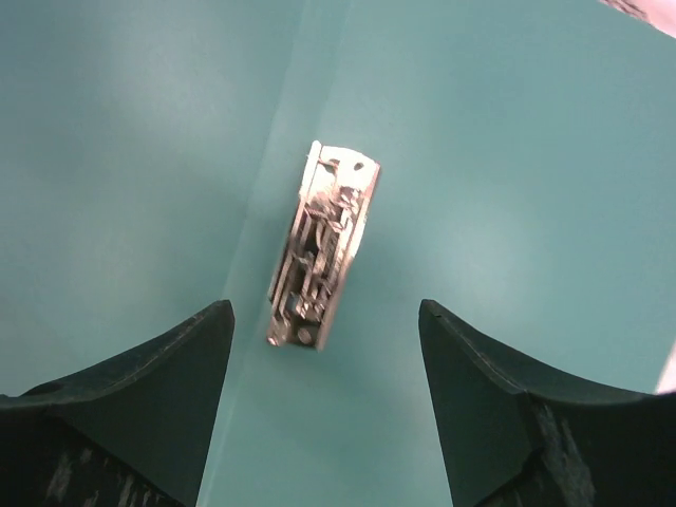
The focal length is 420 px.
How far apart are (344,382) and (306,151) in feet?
0.399

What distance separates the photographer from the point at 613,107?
0.220 m

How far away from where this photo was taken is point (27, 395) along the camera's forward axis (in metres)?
0.071

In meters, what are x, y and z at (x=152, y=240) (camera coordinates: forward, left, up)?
(0.200, 0.091, 0.007)

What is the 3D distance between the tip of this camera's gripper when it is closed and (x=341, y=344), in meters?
0.075

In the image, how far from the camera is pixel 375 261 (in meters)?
0.215

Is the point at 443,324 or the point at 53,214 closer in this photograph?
the point at 443,324

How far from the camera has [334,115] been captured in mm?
203

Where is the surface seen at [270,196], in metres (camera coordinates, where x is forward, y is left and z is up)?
(0.204, 0.034, 0.029)

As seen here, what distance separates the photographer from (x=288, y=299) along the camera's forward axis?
20.9 centimetres

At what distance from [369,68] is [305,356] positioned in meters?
0.149

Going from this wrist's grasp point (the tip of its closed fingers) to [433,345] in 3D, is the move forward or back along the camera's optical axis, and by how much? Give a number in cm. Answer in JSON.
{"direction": "back", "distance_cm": 2.4}

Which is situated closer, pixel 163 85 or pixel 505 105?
pixel 163 85

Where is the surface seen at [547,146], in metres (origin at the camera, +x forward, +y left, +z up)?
(0.219, -0.110, 0.058)

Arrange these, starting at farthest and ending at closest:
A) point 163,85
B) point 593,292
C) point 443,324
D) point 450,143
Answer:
point 593,292
point 450,143
point 163,85
point 443,324

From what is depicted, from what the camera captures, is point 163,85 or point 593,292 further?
point 593,292

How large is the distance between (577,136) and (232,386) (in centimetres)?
22.5

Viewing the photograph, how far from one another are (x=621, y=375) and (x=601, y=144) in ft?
0.442

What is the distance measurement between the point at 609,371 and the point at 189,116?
269 mm

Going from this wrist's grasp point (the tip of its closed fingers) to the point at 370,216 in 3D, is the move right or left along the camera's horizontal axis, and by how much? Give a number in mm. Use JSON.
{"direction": "right", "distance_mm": 21}

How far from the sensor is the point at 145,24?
0.188 m

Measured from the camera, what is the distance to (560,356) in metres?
0.235

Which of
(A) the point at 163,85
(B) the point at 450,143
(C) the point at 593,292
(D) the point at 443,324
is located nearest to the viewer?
(D) the point at 443,324

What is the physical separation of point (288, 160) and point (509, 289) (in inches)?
5.38

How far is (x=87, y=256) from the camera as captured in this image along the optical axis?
0.197m

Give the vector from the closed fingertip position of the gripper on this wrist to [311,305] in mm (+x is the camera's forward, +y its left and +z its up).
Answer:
(62, 9, -6)

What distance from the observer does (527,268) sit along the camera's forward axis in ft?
0.741
